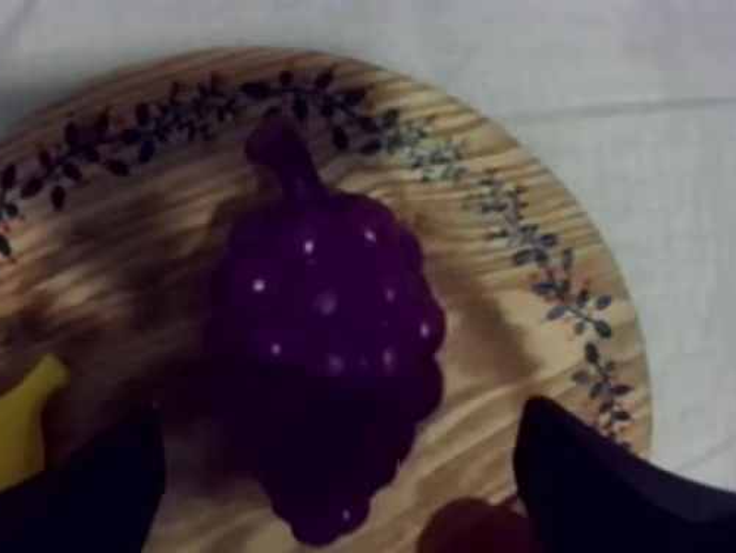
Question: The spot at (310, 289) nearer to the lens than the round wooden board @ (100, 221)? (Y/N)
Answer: Y.

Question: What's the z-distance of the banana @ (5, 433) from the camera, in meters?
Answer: The banana @ (5, 433) sits about 0.16 m away.

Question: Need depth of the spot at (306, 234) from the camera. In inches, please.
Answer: Close to 6 in.

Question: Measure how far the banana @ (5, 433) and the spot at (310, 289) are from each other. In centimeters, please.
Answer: Around 12 cm.

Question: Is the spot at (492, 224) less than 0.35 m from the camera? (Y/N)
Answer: Y.

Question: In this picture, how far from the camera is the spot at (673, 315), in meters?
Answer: Around 0.23 m.

